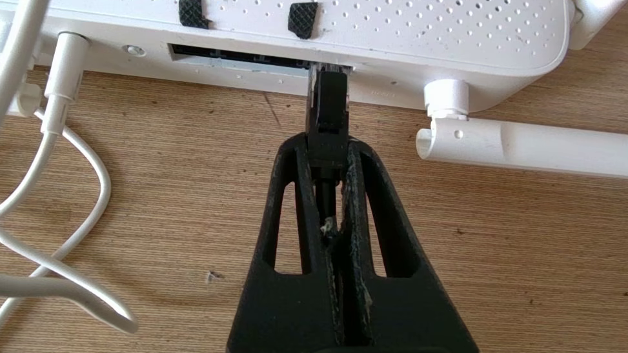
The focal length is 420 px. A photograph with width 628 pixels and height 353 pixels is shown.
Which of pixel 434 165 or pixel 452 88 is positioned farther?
pixel 434 165

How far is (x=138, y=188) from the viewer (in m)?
0.14

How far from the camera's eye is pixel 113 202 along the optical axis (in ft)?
0.44

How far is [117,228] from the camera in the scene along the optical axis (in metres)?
0.13

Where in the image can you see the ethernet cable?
[327,102]

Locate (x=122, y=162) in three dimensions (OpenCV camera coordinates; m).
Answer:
(-0.065, -0.005, 0.138)

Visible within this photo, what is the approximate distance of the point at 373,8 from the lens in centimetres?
12.4

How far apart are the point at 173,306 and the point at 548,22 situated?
147 mm

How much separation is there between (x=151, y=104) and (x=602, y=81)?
18.0 cm

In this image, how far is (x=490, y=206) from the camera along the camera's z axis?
0.16 metres

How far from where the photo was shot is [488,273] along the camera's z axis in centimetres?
15.2

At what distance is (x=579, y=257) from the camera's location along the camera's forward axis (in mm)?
159

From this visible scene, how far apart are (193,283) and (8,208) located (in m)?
0.06

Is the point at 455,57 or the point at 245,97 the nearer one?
the point at 455,57

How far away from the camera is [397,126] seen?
0.16 meters

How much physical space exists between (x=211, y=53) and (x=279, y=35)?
0.03 meters

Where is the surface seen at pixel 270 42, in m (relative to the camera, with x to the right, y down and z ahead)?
(-0.013, -0.038, 0.118)
